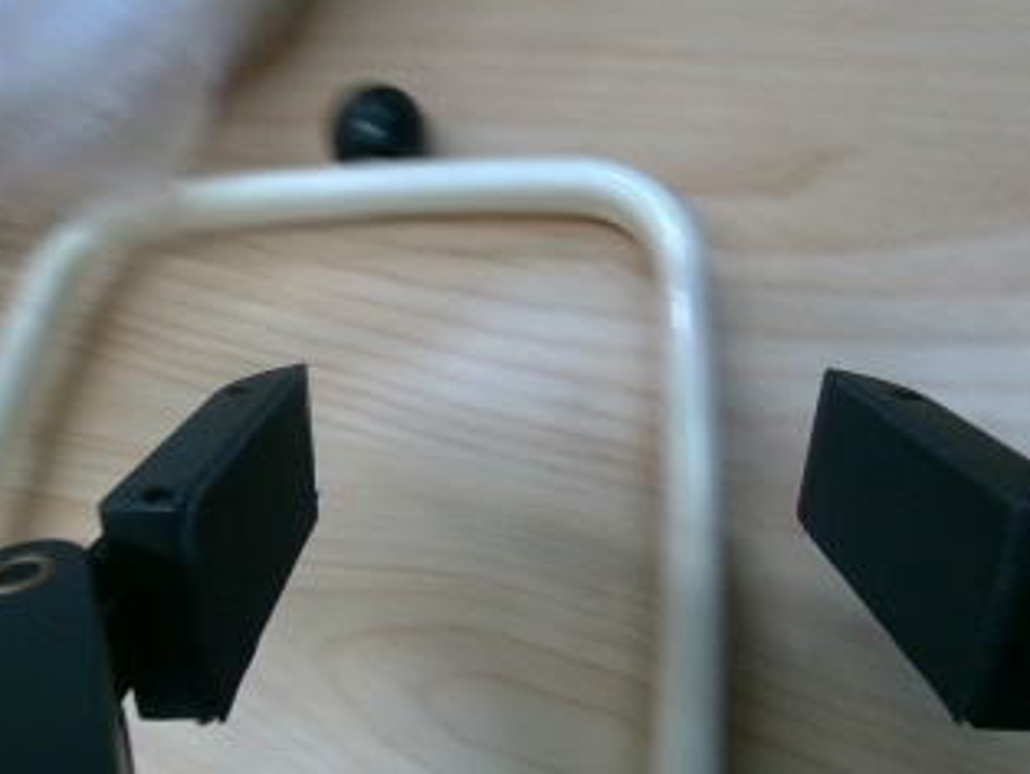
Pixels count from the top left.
Query: What's the minimum gripper opening that fits around the small black knob, in millimetres? No need to be exact. Digits only.
Result: 22
